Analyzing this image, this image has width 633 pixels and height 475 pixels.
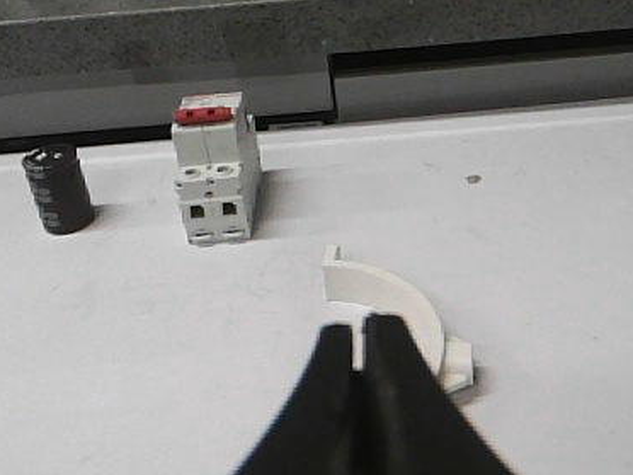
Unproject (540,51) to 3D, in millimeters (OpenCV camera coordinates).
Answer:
(151, -125, 551)

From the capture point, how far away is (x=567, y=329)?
14.95 inches

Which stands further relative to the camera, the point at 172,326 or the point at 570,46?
the point at 570,46

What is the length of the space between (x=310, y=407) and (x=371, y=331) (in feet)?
0.07

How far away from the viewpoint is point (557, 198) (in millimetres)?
470

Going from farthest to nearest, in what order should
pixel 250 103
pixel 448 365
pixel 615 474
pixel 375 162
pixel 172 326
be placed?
pixel 250 103
pixel 375 162
pixel 172 326
pixel 448 365
pixel 615 474

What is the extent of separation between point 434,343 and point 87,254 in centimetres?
21.6

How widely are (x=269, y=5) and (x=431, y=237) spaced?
0.19m

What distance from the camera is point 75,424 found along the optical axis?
0.37 m

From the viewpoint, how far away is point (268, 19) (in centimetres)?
52.6

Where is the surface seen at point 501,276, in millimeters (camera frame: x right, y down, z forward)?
(92, 19, 417)

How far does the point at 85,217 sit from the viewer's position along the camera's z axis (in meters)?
0.50

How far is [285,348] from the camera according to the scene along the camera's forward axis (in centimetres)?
39.5

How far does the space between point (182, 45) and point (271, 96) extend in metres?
0.07

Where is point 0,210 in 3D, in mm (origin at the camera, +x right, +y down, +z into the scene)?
(-194, -18, 531)

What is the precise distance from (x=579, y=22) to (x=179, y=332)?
31.2cm

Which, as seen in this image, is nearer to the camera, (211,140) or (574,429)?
(574,429)

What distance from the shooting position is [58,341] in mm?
419

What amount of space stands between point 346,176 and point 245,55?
10.6 centimetres

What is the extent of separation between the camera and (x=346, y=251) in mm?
452

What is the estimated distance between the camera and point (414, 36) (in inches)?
20.74

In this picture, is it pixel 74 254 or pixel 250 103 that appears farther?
pixel 250 103

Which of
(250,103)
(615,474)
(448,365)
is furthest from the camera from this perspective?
(250,103)
